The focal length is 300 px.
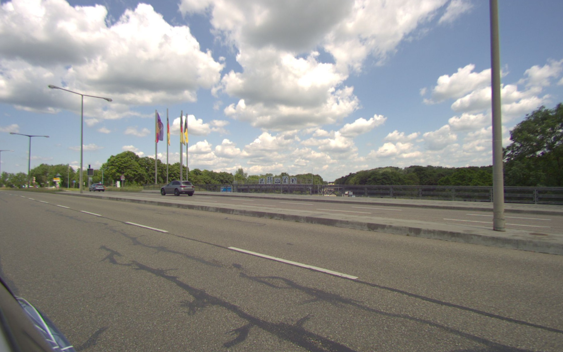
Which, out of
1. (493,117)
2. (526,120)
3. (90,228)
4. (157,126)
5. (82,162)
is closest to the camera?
(493,117)

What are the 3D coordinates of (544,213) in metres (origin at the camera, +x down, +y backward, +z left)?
(1.78, -14.63, -12.87)

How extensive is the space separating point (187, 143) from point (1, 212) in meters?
65.4

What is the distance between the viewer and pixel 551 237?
18.7 feet

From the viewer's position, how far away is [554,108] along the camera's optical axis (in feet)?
64.0

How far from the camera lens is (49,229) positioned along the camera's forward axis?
29.8ft

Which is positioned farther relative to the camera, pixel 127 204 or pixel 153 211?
pixel 127 204

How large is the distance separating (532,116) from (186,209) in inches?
946

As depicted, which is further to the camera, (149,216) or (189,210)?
(189,210)

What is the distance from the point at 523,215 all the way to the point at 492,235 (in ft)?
33.9

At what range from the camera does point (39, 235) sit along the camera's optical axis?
8.10 m

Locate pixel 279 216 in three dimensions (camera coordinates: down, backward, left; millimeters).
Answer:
(1358, -10120, 69)

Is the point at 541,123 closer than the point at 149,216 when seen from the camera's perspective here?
No

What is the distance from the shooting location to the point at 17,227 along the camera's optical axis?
983 cm

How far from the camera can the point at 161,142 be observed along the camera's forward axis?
74175mm

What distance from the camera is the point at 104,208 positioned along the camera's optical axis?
631 inches

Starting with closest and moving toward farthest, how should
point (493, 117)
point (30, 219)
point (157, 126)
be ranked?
point (493, 117)
point (30, 219)
point (157, 126)

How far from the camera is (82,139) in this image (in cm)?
3038

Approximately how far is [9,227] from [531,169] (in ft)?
92.4

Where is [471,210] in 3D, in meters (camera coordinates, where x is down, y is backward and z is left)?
(1.85, -16.71, -10.62)

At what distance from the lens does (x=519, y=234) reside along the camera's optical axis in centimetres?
597

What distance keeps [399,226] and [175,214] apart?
8.94 meters

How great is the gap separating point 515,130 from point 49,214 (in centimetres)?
2906
